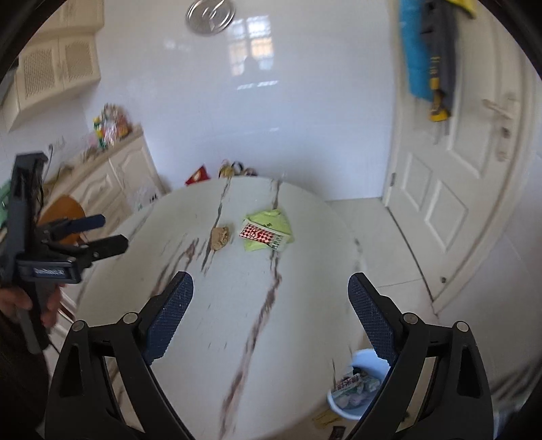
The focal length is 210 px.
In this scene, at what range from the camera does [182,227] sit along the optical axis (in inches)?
14.65

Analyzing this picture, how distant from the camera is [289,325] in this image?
206mm

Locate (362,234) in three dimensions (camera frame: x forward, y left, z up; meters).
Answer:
(1.156, -0.555, -0.090)

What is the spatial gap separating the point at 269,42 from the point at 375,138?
2.758 ft

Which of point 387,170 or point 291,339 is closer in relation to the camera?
point 291,339

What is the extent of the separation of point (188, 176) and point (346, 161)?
41.16 inches

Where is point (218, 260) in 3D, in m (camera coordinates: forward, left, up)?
(0.300, 0.076, -0.061)

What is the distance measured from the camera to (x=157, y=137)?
1141 millimetres

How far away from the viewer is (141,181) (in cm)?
114.2

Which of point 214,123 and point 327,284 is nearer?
point 327,284

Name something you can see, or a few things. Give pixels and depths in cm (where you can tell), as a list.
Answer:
- round marble table [305,288]: 24.4 cm
- crumpled brown scrap [220,237]: 32.4 cm
- pale blue bin [356,386]
- wooden chair [64,210]

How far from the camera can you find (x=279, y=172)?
4.269 feet

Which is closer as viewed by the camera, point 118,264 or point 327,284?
point 327,284

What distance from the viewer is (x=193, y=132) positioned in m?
1.137

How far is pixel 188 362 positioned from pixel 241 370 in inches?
2.43

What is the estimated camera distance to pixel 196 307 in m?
0.238

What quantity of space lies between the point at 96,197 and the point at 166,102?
0.678 meters

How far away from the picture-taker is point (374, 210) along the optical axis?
51.41 inches
